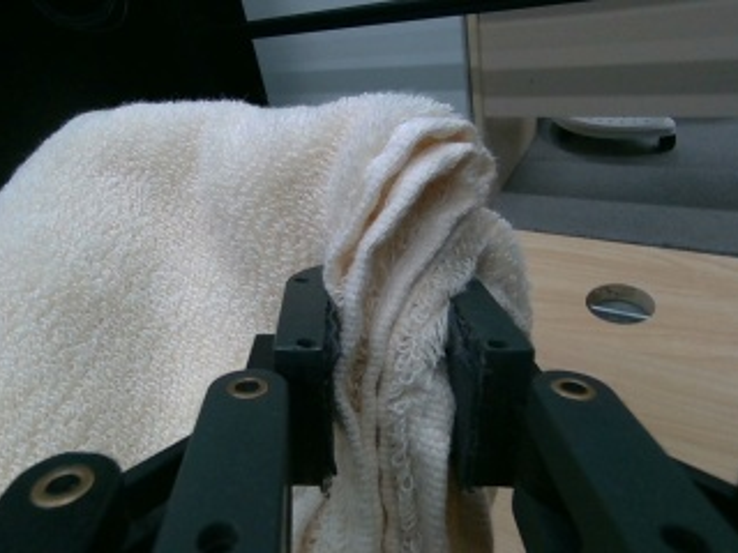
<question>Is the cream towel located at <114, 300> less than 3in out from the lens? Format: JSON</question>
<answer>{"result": false}</answer>
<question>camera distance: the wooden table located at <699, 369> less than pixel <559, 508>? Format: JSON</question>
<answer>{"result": false}</answer>
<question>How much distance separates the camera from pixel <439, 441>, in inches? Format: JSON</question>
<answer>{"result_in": 3.3}</answer>
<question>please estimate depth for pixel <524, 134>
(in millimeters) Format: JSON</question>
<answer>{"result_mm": 1833}</answer>
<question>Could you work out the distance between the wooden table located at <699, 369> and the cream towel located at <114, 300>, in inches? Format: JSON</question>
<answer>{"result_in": 14.7}</answer>
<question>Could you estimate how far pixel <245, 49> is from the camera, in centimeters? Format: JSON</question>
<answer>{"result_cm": 135.8}</answer>
